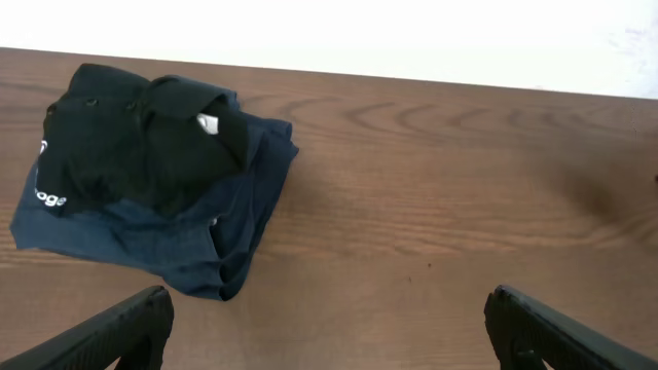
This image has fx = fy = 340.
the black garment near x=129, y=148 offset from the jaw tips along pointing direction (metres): 0.257
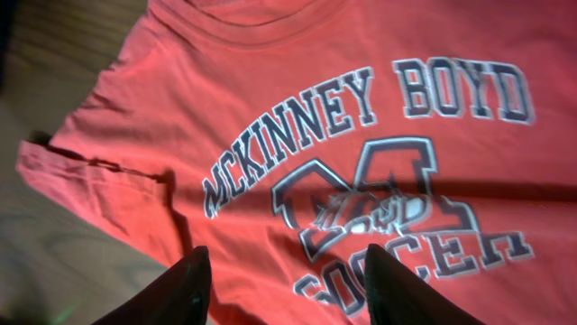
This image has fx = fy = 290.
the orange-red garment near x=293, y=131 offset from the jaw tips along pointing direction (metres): 0.171
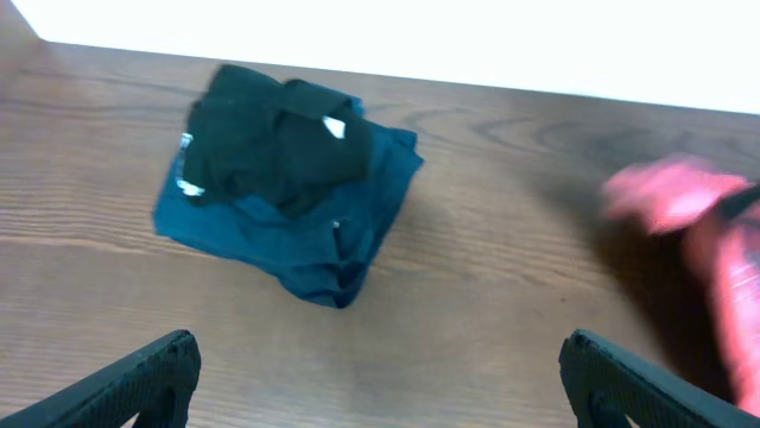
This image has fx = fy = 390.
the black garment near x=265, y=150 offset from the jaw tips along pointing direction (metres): 0.325
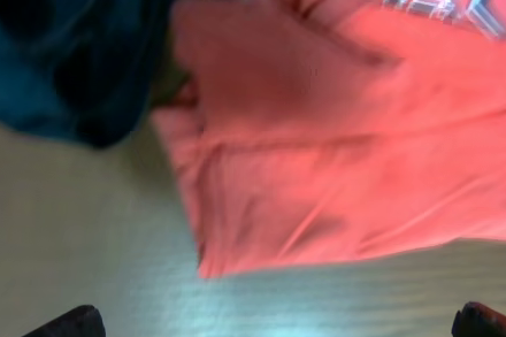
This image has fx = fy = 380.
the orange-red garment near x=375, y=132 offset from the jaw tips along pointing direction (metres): 0.146
